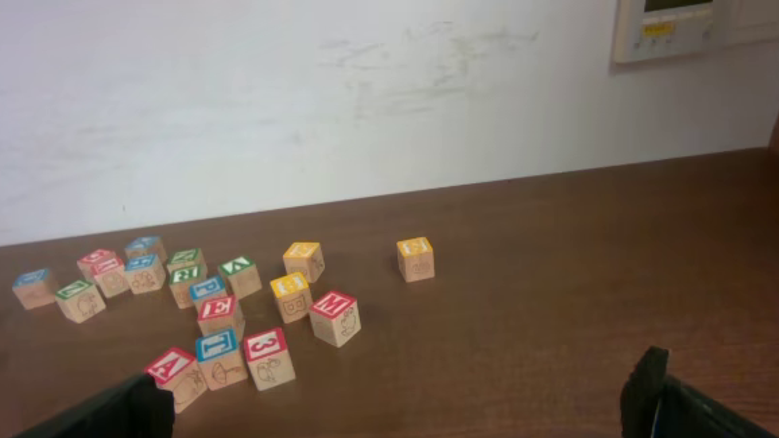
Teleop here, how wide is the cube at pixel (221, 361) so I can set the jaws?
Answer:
3.1 cm
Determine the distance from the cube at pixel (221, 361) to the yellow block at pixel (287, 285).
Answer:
9.6 cm
